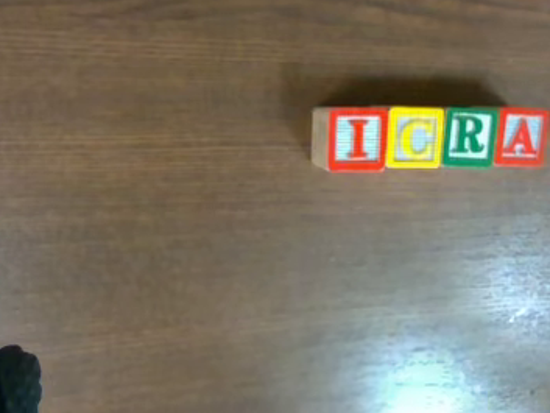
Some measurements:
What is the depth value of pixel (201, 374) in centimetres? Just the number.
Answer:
28.7
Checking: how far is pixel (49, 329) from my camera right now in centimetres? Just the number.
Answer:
26.5
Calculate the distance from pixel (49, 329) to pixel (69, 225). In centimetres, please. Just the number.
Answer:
5.7
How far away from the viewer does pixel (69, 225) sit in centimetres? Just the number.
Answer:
25.6
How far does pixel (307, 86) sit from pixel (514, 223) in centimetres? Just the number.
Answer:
15.6
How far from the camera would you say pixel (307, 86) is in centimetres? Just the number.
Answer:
26.4
